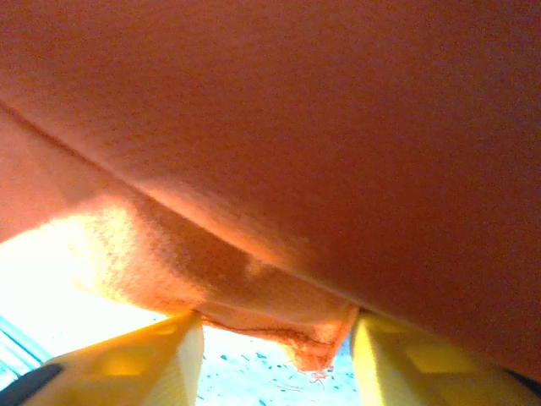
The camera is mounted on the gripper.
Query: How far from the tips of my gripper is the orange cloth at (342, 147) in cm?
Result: 5.4 cm
